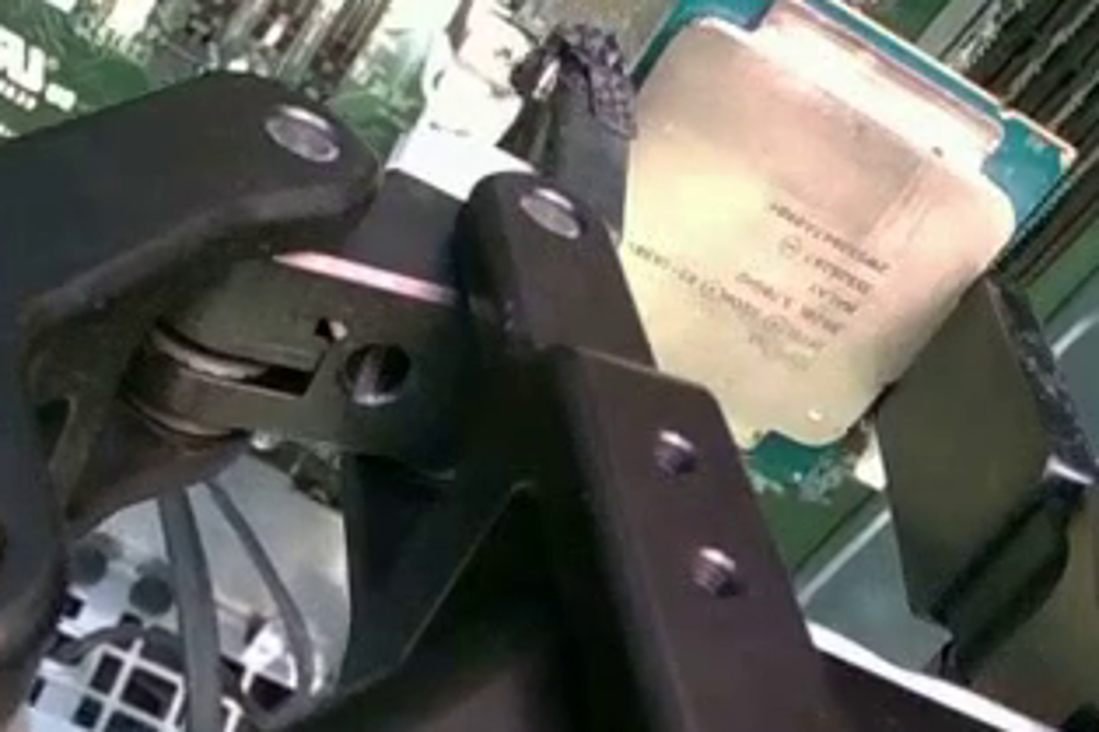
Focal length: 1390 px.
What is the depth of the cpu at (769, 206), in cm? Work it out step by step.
Physical size ~ 4.2 cm
Edges: (637, 122), (944, 318)
Apparent size = sqrt((944 - 637)**2 + (318 - 122)**2) = 364 px
Distance from the camera = focal length * physical size / apparent size = 1390 * 4.2 / 364 = 16.0 cm
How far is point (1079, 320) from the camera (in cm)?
26.2
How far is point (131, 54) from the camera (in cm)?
24.2
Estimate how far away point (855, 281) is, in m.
0.155
